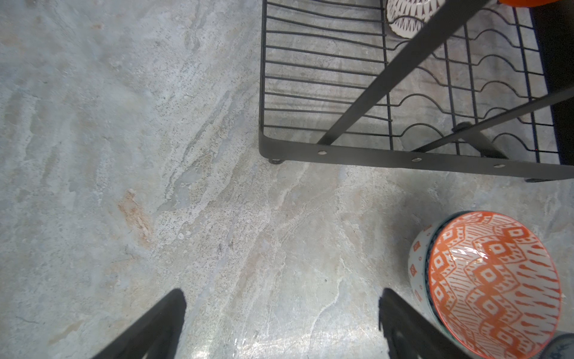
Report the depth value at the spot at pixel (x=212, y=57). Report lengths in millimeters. around 234 mm
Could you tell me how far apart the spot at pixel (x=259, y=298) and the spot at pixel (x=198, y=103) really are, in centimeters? around 20.7 cm
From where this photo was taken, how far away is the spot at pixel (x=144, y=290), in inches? around 7.6 in
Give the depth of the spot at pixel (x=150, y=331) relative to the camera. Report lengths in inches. around 2.8 in
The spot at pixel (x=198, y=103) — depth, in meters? around 0.224 m
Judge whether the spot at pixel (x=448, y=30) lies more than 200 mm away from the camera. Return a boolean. false
